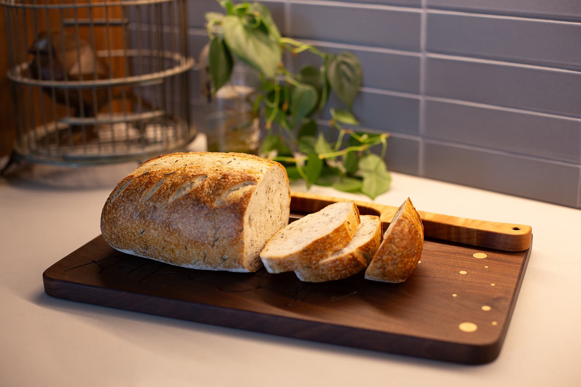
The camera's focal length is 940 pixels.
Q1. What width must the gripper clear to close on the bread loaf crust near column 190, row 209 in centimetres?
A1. 10.9

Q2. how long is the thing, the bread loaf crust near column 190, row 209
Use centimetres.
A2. 18.2

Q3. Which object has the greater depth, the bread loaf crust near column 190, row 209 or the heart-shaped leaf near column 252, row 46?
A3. heart-shaped leaf

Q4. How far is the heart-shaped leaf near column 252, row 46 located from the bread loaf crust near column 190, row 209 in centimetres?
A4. 32.4

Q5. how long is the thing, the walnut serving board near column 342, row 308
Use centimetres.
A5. 42.9

